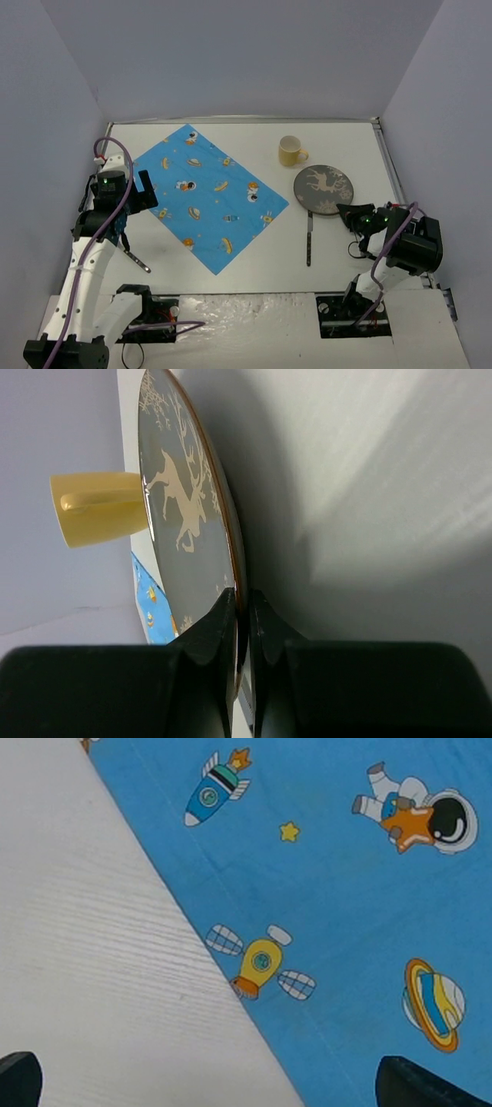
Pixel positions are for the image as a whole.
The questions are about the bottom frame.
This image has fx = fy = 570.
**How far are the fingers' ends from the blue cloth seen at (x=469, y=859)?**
~27.0 cm.

